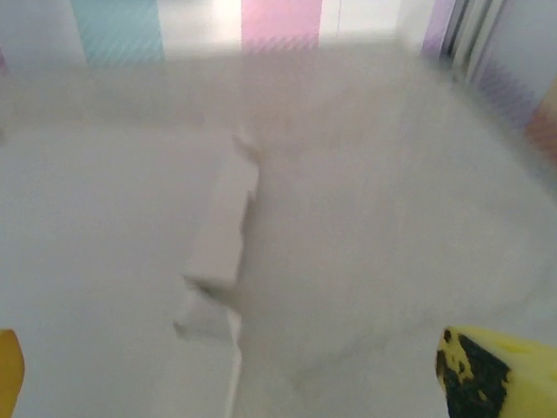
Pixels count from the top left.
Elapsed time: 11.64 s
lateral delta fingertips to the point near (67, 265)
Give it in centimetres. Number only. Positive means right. -10.0
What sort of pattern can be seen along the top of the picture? It has vertical bands in white and pastel colours such as pale blue-green and pink.
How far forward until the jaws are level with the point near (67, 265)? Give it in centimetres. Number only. 14.8
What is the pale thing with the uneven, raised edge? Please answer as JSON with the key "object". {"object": "folded or crumpled white sheet-like material"}
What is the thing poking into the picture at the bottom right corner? a gripper finger
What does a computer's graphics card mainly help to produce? images on the screen
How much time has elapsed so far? The elapsed time is 11.64 seconds.
